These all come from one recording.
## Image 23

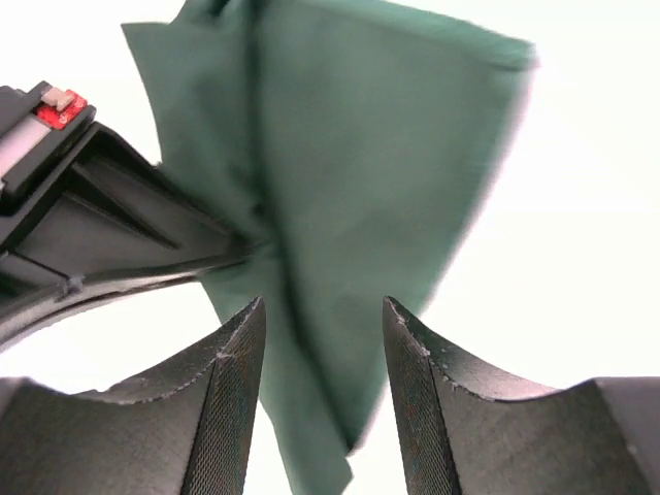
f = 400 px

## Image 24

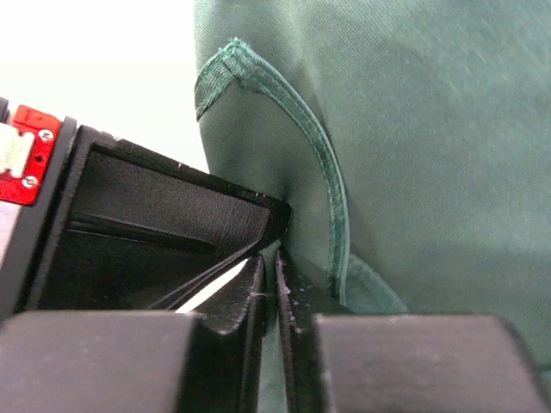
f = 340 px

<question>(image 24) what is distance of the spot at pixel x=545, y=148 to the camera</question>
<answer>8.6 centimetres</answer>
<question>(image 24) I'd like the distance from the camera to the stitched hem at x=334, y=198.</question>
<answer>11.6 centimetres</answer>
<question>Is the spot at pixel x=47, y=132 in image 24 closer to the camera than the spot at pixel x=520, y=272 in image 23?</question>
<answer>yep</answer>
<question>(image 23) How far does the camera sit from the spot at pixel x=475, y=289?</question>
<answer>15.4 centimetres</answer>
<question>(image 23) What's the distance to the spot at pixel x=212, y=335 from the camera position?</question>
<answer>10.7 centimetres</answer>
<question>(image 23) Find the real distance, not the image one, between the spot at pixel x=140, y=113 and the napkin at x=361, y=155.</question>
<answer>14.2 centimetres</answer>
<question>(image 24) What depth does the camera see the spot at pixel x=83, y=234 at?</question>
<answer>8.4 centimetres</answer>
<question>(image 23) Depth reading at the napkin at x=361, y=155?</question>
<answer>16.4 centimetres</answer>
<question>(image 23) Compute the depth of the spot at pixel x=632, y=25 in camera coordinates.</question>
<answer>11.1 centimetres</answer>
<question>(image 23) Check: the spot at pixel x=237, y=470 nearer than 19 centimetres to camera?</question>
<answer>yep</answer>
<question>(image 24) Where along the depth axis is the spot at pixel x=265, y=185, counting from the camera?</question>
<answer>13.2 centimetres</answer>
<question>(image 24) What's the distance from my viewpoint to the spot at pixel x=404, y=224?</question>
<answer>10.8 centimetres</answer>
